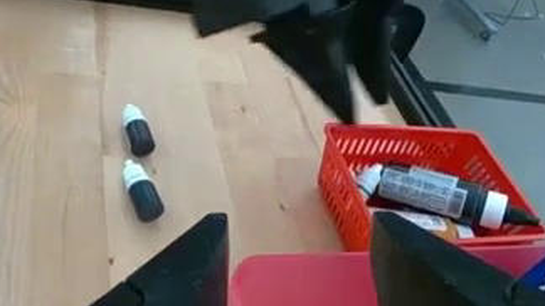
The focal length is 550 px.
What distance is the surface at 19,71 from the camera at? Approx. 43.0 cm
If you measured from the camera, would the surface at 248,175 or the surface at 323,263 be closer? The surface at 323,263
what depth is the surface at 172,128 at Approx. 44.3 cm
